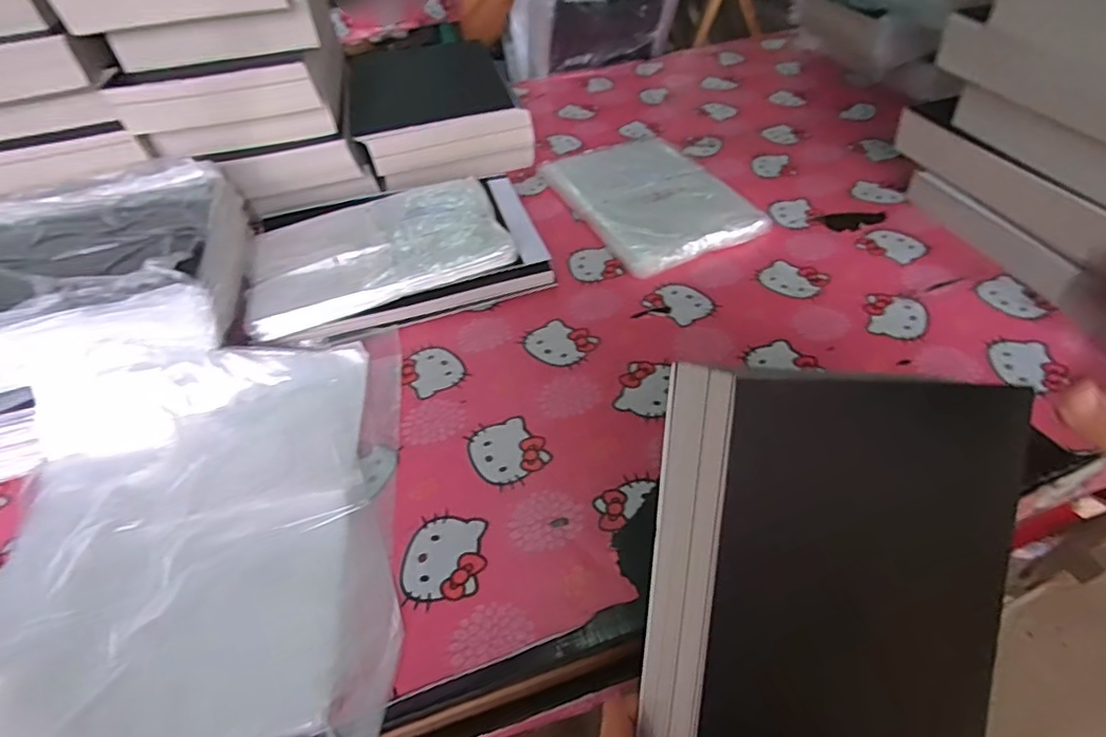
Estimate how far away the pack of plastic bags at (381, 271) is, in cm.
79.4
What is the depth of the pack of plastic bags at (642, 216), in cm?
90.9
